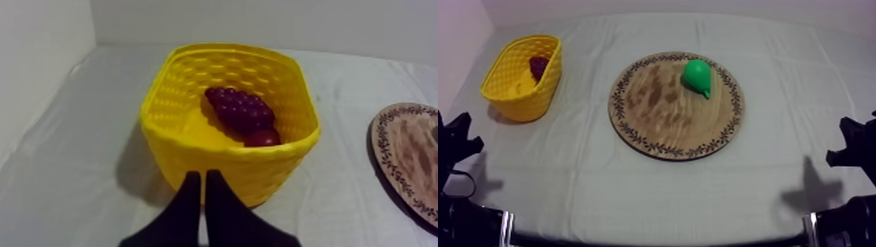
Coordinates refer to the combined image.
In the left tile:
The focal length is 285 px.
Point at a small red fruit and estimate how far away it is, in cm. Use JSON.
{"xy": [261, 138], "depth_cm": 34.4}
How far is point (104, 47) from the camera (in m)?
0.690
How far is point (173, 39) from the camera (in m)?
0.672
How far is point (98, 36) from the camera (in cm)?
69.0
